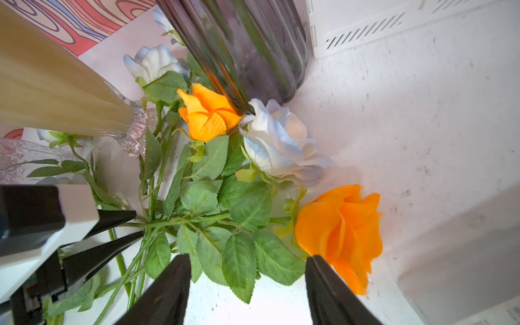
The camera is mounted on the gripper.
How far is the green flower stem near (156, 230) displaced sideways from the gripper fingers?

Left: 0.117 metres

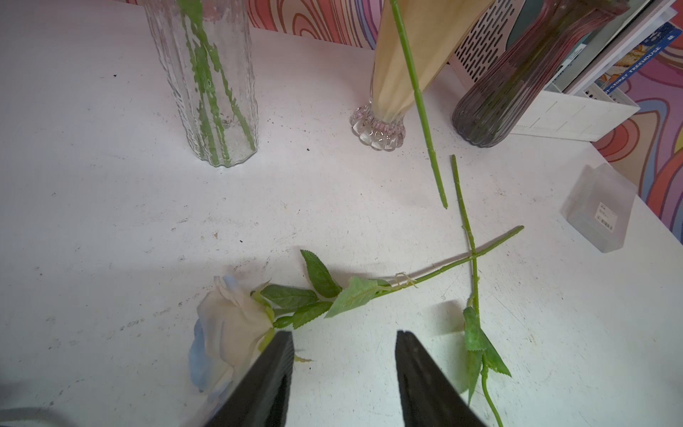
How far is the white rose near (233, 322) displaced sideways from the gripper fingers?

Left: 0.074 metres

